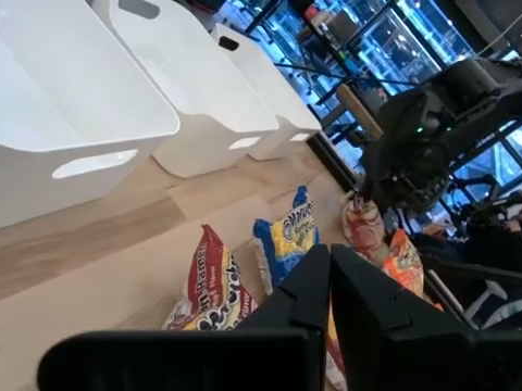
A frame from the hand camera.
the bin at pixel 59,114 along-axis offset from the fingertips ... 19 centimetres
Wrist-cam up/down from the tool axis toward the bin at pixel 59,114 ... up
the bin at pixel 59,114 left-right offset from the fingertips ... 20 centimetres to the left
